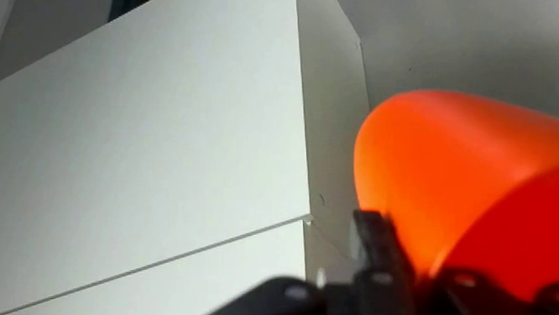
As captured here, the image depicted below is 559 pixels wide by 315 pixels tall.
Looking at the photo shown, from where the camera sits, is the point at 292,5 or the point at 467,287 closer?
the point at 467,287

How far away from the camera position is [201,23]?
1.095 metres

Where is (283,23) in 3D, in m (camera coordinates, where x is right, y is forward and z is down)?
(0.005, 0.970, -0.206)

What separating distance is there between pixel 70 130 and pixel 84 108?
4.9 centimetres

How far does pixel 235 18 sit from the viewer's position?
3.429 feet

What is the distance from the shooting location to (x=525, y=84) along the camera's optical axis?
3.229ft

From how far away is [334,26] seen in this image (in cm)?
113.5

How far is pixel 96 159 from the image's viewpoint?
1043 mm

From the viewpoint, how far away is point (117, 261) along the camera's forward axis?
34.55 inches

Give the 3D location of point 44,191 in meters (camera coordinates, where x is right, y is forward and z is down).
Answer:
(-0.418, 1.081, 0.060)

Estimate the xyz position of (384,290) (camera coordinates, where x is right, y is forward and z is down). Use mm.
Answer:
(21, 121, 26)

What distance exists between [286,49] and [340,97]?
5.44 inches

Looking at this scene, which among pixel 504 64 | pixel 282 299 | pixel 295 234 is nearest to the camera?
pixel 282 299

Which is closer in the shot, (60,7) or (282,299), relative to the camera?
(282,299)

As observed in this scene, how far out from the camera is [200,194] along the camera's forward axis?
86.1cm

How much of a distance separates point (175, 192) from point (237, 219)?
136 mm

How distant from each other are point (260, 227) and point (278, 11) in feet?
1.280

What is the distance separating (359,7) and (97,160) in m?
0.634

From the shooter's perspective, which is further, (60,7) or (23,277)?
(60,7)

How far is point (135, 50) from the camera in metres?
1.165

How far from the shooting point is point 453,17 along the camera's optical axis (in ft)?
3.758

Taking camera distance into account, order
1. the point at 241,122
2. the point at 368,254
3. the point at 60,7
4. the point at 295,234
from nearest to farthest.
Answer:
the point at 368,254, the point at 295,234, the point at 241,122, the point at 60,7

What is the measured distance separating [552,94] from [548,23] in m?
0.141
